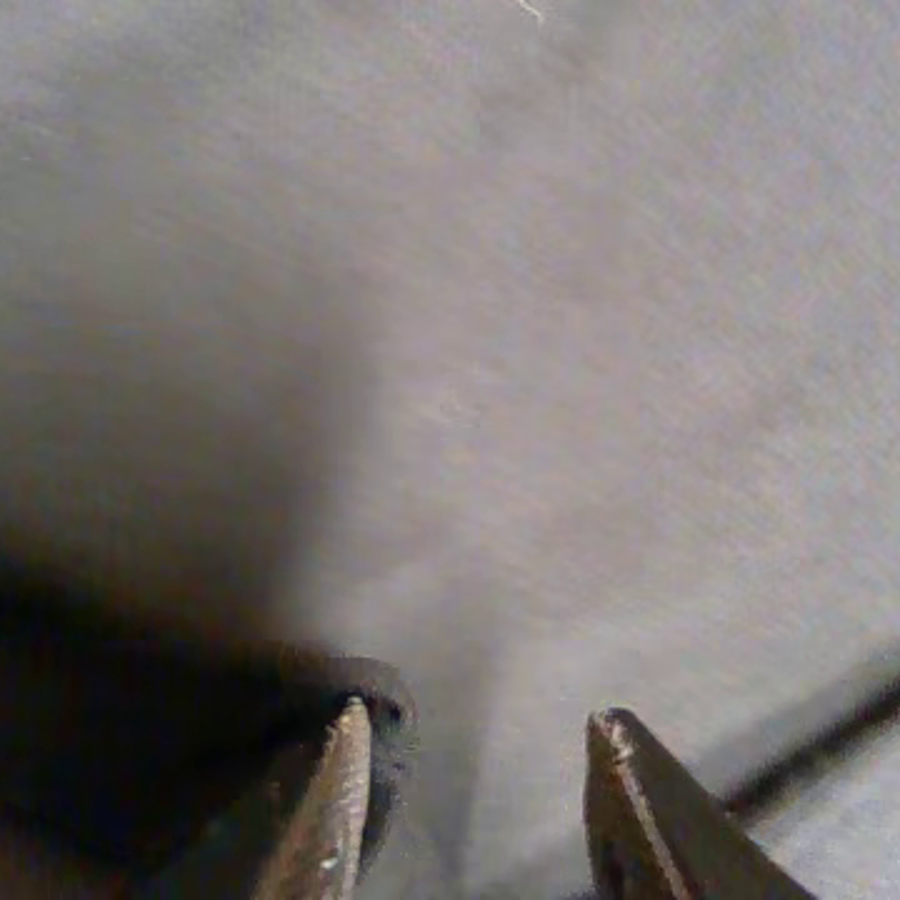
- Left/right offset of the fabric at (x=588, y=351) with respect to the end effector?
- right by 0.8 in
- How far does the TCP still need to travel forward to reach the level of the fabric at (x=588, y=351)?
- 2.6 in
